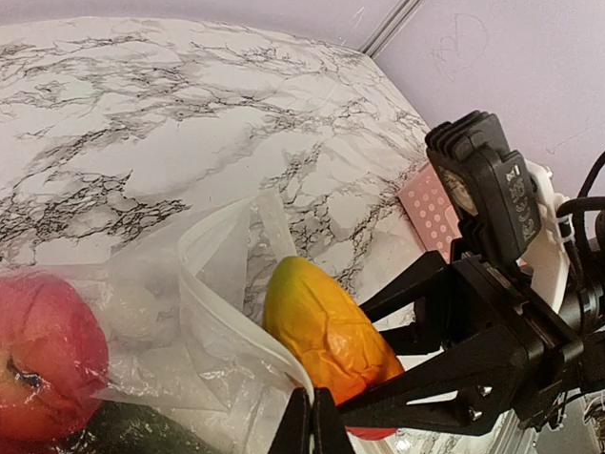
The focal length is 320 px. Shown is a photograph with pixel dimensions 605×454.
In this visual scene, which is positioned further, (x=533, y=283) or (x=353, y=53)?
(x=353, y=53)

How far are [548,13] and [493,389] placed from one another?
69.8cm

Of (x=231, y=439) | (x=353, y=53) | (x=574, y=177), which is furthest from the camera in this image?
(x=353, y=53)

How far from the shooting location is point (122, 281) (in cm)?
17.7

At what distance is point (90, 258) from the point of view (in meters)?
0.185

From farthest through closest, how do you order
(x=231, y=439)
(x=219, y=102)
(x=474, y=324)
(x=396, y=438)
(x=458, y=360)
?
(x=219, y=102) → (x=396, y=438) → (x=231, y=439) → (x=474, y=324) → (x=458, y=360)

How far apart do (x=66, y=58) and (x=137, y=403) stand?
34.0cm

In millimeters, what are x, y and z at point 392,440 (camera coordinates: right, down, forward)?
(76, 181, 225)

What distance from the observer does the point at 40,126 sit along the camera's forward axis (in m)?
0.204

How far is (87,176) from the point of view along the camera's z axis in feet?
0.690

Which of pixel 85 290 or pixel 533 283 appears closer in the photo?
pixel 533 283

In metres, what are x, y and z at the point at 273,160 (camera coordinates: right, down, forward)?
(-0.029, -0.068, 0.323)

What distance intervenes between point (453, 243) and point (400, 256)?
179mm

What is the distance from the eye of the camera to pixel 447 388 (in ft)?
0.353

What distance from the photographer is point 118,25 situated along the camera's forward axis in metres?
0.314

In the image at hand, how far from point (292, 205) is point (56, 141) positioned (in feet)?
0.734

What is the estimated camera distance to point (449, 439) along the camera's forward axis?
25.1cm

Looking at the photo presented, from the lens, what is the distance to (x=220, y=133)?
1.004 feet

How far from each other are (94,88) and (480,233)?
338 millimetres

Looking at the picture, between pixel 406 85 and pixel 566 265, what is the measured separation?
2.257 feet

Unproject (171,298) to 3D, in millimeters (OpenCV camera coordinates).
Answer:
(-80, 43, 182)

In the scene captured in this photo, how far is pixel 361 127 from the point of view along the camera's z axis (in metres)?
0.459

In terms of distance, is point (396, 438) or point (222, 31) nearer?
point (396, 438)
